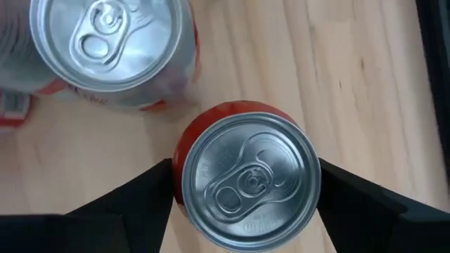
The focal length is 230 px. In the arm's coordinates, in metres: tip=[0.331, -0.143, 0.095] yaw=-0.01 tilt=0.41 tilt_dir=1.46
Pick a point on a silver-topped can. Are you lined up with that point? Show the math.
Silver-topped can: pixel (247, 167)
Going straight down, the gripper lands at: (244, 165)
Gap right in the picture ≈ -0.002 m
Gap up in the picture ≈ 0.002 m
Picture right, in the arm's axes = (cos(yaw), sin(yaw)) = (cos(-0.01), sin(-0.01)) = (1.000, -0.010)
Picture up, in the arm's axes = (-sin(yaw), cos(yaw)) = (0.010, 1.000)
Move = gap right · picture right + gap up · picture up = -0.002 · (1.000, -0.010) + 0.002 · (0.010, 1.000) = (-0.002, 0.002) m
New position = tip + move = (0.331, -0.143) + (-0.002, 0.002) = (0.329, -0.141) m
Distance to move = √((-0.002)² + 0.002²) = 0.003 m
Lined up (within 0.02 m)? 0.003 < 0.02, so yes
